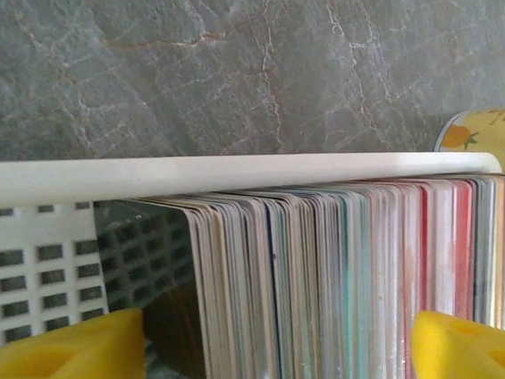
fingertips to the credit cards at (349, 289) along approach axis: 0.7 cm.
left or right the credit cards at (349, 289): Right.
